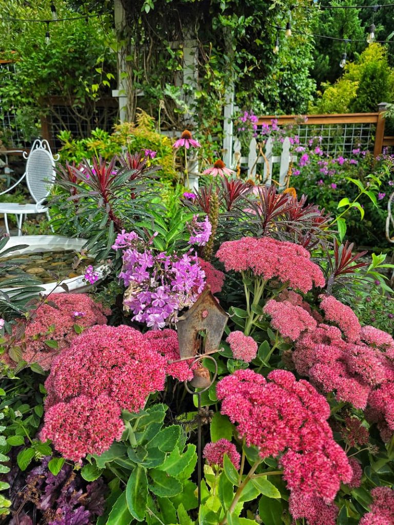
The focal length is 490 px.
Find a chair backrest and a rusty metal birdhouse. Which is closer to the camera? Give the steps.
Chair backrest: at (40, 170), depth ≈ 306.4 cm
Rusty metal birdhouse: at (201, 333), depth ≈ 74.9 cm
Comparison: 74.9 < 306.4
Answer: rusty metal birdhouse
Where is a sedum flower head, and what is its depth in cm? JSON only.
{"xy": [272, 261], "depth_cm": 91.8}
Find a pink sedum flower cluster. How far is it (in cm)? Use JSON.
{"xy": [104, 386], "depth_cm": 69.7}
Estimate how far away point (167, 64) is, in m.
2.715
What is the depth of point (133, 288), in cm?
97.1
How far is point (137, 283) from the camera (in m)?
0.974
